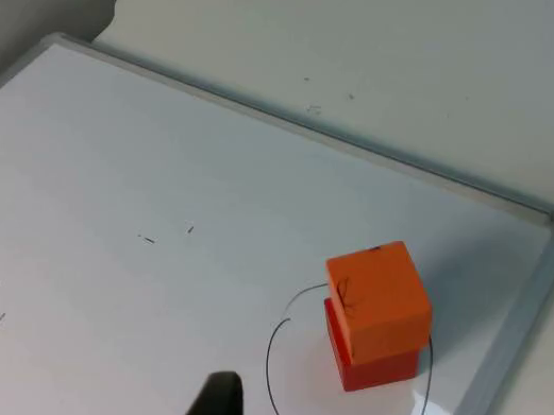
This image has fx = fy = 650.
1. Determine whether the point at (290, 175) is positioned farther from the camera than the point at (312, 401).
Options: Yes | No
Yes
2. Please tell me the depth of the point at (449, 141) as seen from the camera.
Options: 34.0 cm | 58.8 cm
58.8 cm
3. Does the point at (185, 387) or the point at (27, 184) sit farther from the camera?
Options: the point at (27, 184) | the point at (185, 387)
the point at (27, 184)
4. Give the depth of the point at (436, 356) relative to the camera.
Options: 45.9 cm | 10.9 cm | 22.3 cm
45.9 cm
